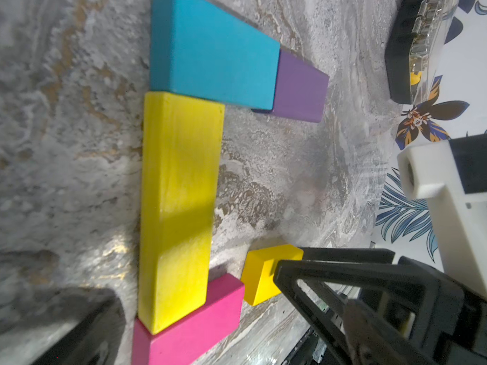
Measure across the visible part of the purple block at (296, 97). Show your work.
Physical span ≈ 3.1 cm
Opposite edges: (290, 118), (307, 62)
Span in pixels = sqrt((307 - 290)^2 + (118 - 62)^2) = 59 px
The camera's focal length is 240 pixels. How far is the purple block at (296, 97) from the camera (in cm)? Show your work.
Depth = focal length * physical span / span in pixels = 240 * 3.1 / 59 = 12.6 cm
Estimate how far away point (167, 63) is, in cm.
7.5
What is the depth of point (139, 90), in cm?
8.4
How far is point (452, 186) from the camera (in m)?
0.151
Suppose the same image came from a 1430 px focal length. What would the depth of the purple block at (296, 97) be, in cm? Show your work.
Depth = focal length * physical span / span in pixels = 1430 * 3.1 / 59 = 75.1 cm
